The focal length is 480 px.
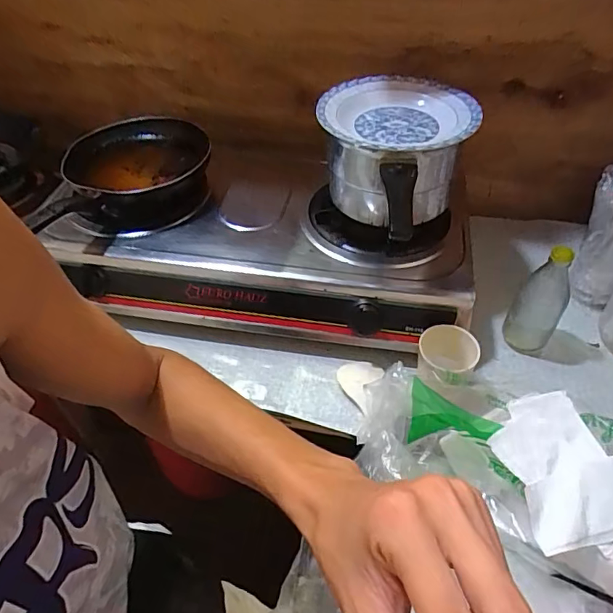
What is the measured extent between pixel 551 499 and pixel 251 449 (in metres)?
0.353

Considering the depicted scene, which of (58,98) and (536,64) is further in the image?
(58,98)

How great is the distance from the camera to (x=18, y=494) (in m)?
0.242

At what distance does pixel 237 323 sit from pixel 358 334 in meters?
0.181

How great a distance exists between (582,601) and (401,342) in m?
0.348

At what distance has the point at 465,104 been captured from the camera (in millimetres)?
676

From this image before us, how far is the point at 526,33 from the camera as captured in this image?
33.07 inches

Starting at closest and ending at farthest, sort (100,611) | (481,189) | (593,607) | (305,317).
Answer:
(100,611) < (593,607) < (305,317) < (481,189)

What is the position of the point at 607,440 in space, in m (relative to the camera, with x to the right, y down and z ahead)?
(0.336, 0.150, 0.532)

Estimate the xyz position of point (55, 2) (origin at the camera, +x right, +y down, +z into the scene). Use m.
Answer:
(-0.480, -0.582, 0.910)

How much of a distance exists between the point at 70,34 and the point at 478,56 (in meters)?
0.789

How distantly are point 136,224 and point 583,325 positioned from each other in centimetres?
78.2

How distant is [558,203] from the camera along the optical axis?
1005mm

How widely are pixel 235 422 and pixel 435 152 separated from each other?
0.428 m

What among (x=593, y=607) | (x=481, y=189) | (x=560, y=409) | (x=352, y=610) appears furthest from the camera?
(x=481, y=189)

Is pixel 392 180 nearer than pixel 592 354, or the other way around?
pixel 392 180

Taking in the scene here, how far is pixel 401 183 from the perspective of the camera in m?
0.583

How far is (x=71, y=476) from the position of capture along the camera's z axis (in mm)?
300

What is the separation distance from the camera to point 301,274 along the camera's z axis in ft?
2.287

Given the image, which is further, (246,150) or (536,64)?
(246,150)

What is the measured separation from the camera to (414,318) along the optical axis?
0.667 m

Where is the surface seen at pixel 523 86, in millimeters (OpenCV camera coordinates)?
(398, -403, 873)

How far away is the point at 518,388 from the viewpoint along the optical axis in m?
0.584
